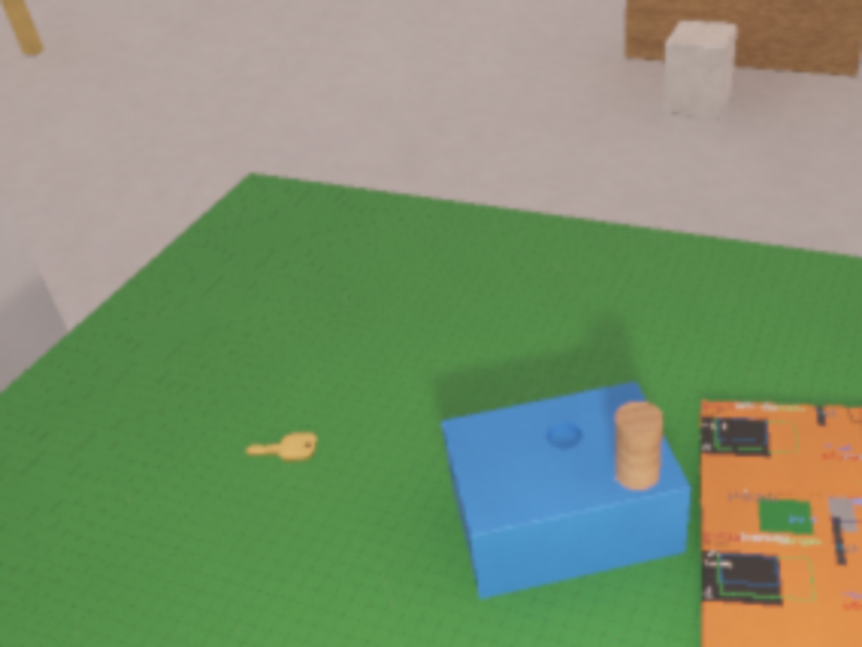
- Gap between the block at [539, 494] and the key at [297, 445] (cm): 8
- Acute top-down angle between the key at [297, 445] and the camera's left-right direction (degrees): 2
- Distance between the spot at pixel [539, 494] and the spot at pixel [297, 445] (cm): 16
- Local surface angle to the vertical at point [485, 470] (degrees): 90
